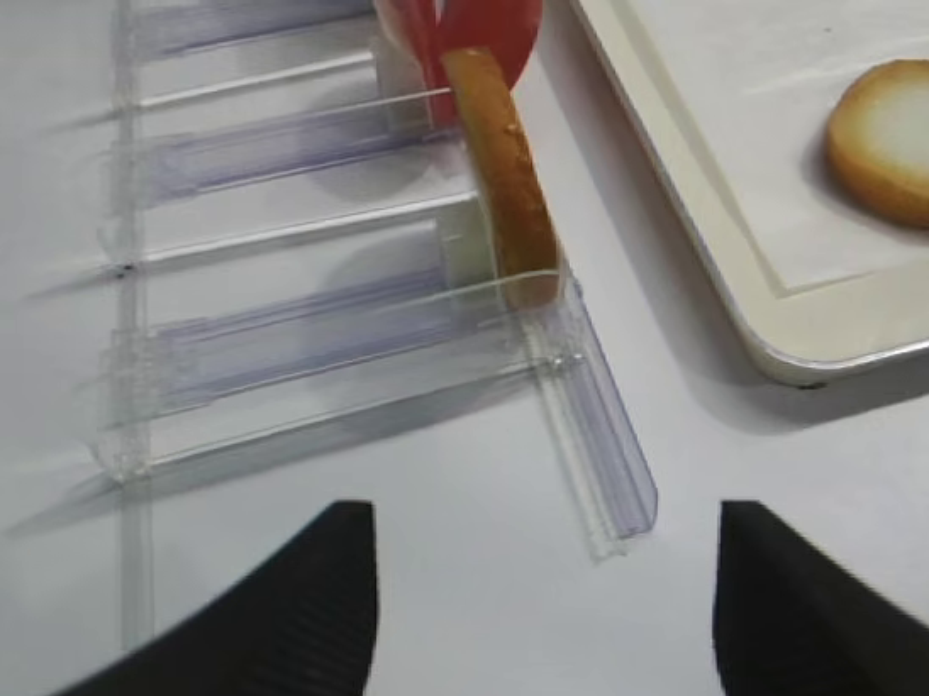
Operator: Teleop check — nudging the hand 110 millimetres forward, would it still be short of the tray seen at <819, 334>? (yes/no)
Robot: yes
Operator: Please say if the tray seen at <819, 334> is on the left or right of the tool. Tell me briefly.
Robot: Looks like right.
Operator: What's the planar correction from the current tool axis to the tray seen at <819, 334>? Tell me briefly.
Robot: It's 112 millimetres right and 39 millimetres down.
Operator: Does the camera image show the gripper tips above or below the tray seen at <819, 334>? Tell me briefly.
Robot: The gripper tips appear below the tray seen at <819, 334> in the camera image.
